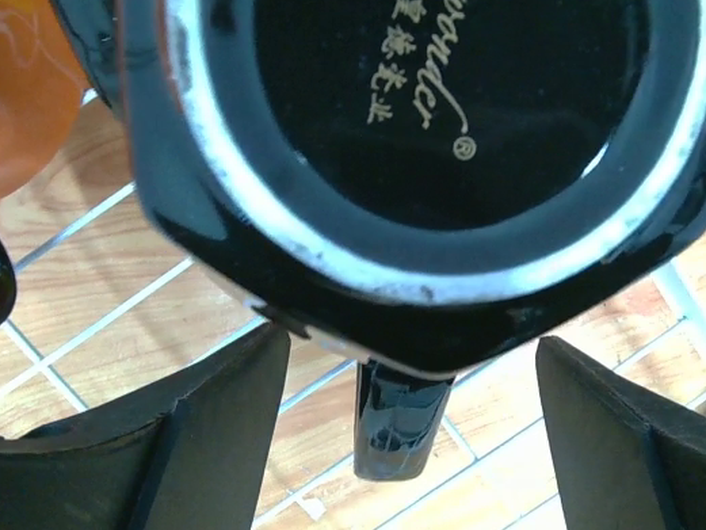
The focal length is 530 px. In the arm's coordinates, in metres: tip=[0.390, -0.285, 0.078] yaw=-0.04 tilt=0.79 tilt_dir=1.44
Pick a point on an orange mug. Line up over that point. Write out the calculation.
Orange mug: pixel (30, 83)
Spot straight below the gripper: (410, 342)
Error right in the image ~ -0.094 m
Error up in the image ~ 0.064 m
Image right, in the arm's axes = (cos(yaw), sin(yaw)) = (cos(-0.04), sin(-0.04)) = (0.999, -0.040)
Image up, in the arm's axes = (-sin(yaw), cos(yaw)) = (0.040, 0.999)
Move = error right * image right + error up * image up = -0.094 * (0.999, -0.040) + 0.064 * (0.040, 0.999) = (-0.091, 0.068) m
Target = tip + move = (0.390, -0.285) + (-0.091, 0.068) = (0.299, -0.217) m
Distance to move = sqrt((-0.091)**2 + 0.068**2) = 0.114 m
Lined up already (within 0.02 m)? 0.114 >= 0.02, so no
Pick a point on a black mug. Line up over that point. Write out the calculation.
Black mug: pixel (427, 149)
Spot straight below the gripper: (410, 342)
Error right in the image ~ -0.009 m (measured in the arm's xy plane; from this camera angle, the point appears right of the landing spot)
Error up in the image ~ 0.038 m
Image right, in the arm's axes = (cos(yaw), sin(yaw)) = (cos(-0.04), sin(-0.04)) = (0.999, -0.040)
Image up, in the arm's axes = (-sin(yaw), cos(yaw)) = (0.040, 0.999)
Move = error right * image right + error up * image up = -0.009 * (0.999, -0.040) + 0.038 * (0.040, 0.999) = (-0.007, 0.038) m
Target = tip + move = (0.390, -0.285) + (-0.007, 0.038) = (0.383, -0.247) m
Distance to move = sqrt((-0.007)**2 + 0.038**2) = 0.039 m
Lined up already (within 0.02 m)? 0.039 >= 0.02, so no
